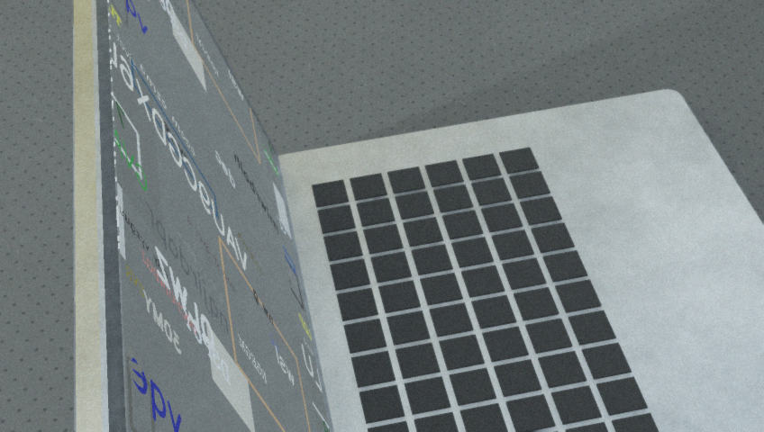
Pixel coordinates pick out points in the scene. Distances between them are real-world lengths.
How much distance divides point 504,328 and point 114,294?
25.9 cm

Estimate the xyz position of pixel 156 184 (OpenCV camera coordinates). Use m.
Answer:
(-0.067, -0.009, 0.358)

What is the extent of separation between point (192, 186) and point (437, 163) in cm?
21.5

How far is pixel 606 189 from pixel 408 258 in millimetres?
104

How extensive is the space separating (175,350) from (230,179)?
0.16 m

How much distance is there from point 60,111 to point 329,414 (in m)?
0.28

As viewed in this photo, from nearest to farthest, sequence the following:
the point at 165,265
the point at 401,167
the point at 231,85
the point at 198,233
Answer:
the point at 165,265 < the point at 198,233 < the point at 231,85 < the point at 401,167

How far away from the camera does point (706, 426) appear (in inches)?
18.54

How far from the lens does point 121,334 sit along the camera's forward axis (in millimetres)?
279

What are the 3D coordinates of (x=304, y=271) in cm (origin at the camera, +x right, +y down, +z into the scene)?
(-3.5, 2.5, 54.8)

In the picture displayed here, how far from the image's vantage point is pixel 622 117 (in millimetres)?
615

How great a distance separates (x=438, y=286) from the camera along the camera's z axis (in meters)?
0.53

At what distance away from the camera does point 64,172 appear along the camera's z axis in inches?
24.78

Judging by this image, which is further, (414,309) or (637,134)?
(637,134)

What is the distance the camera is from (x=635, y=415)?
477 mm

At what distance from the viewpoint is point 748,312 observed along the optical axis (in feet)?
1.68

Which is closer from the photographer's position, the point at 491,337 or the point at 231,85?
the point at 491,337

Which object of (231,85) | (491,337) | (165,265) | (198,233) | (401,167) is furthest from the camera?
(401,167)

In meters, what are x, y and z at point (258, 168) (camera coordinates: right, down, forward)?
(-0.055, -0.021, 0.536)

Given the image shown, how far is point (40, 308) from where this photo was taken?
55.8 centimetres

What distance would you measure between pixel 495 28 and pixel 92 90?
400 millimetres

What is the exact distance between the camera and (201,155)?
433mm

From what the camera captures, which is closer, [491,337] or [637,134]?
[491,337]
